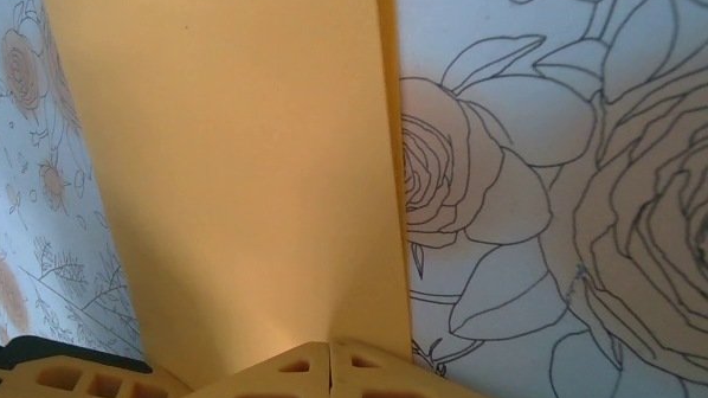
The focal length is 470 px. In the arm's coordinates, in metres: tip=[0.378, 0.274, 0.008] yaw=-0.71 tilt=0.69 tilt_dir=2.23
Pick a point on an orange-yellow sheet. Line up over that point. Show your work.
Orange-yellow sheet: at (217, 32)
Spot straight below the gripper: (335, 362)
Error right in the image ≈ -0.026 m
Error up in the image ≈ 0.063 m
Image right, in the arm's axes = (cos(yaw), sin(yaw)) = (cos(-0.71), sin(-0.71)) = (0.758, -0.652)
Image up, in the arm's axes = (-sin(yaw), cos(yaw)) = (0.652, 0.758)
Move = error right × image right + error up × image up = -0.026 × (0.758, -0.652) + 0.063 × (0.652, 0.758) = (0.021, 0.065) m
Goal = tip + move = (0.378, 0.274) + (0.021, 0.065) = (0.399, 0.339) m
Length of the move = √(0.021² + 0.065²) = 0.068 m
Lined up before moving (within 0.02 m)? 0.068 ≥ 0.02, so no
